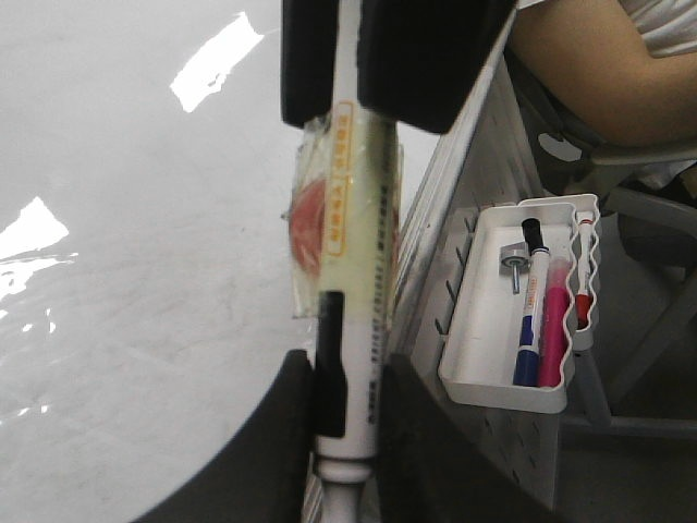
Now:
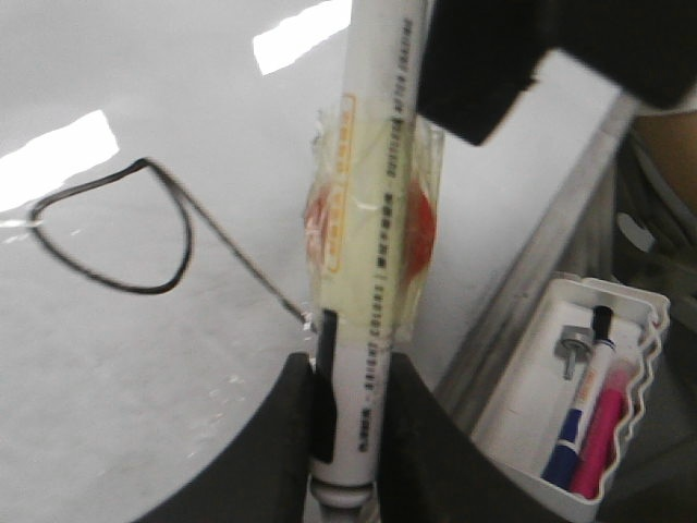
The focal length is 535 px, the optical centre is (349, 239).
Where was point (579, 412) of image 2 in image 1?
[530, 317]
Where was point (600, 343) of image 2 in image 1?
[535, 252]
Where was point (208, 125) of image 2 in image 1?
[86, 167]
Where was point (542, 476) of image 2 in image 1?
[513, 382]
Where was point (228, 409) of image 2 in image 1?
[168, 402]
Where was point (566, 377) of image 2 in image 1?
[515, 292]
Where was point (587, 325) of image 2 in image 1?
[521, 240]
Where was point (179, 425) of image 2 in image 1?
[124, 429]
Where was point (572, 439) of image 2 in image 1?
[530, 342]
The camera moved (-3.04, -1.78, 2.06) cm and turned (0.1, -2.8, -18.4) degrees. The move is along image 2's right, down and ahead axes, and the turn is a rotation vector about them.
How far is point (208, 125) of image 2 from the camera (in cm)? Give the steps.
Same point in image 1: (86, 167)
Lens distortion: small
With the camera's turn undone = (86, 167) rotated by (-0.1, 2.8, 18.4) degrees = (152, 96)
Parallax in x = 152 - 208 = -56 px
Pixels from centre = 152 - 349 = -197 px
Depth = (focal length * move right - pixels from centre * move ahead) / parallax = (535 * (-3.04) - (-197) * 2.06) / (-56) = (-1626.4 - (-405.82)) / (-56) = -1220.58 / (-56) = 21.8 cm
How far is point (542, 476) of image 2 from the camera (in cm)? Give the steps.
Same point in image 1: (513, 382)
Lens distortion: small
With the camera's turn undone = (513, 382) rotated by (-0.1, 2.8, 18.4) degrees = (487, 434)
Parallax in x = 487 - 542 = -55 px
Pixels from centre = 487 - 349 = 138 px
Depth = (focal length * move right - pixels from centre * move ahead) / parallax = (535 * (-3.04) - 138 * 2.06) / (-55) = (-1626.4 - 284.28) / (-55) = -1910.68 / (-55) = 34.7 cm
